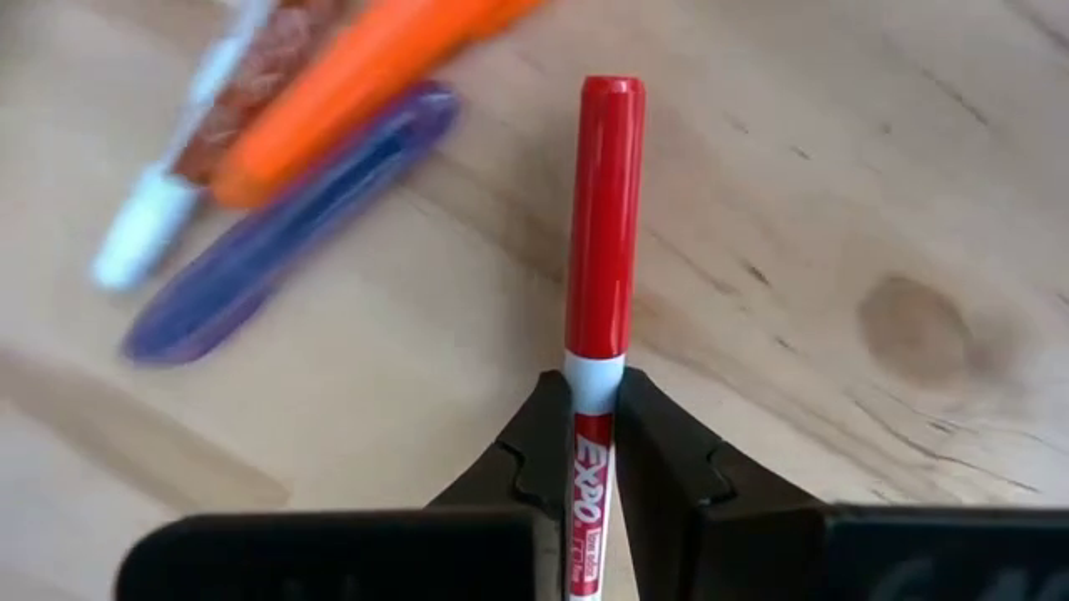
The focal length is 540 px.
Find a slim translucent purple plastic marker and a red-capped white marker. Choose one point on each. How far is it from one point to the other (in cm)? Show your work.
Slim translucent purple plastic marker: pixel (221, 289), depth ≈ 10.7 cm
Red-capped white marker: pixel (613, 94), depth ≈ 8.5 cm
Gap across the image ≈ 8.0 cm
Depth gap = 10.7 − 8.5 = 2.2 cm
Straight-line distance = √(gap across the image² + depth gap²) = √(8.0² + 2.2²) = 8.3 cm
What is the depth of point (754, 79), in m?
0.09
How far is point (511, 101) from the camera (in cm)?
9.6
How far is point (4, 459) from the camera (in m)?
0.14
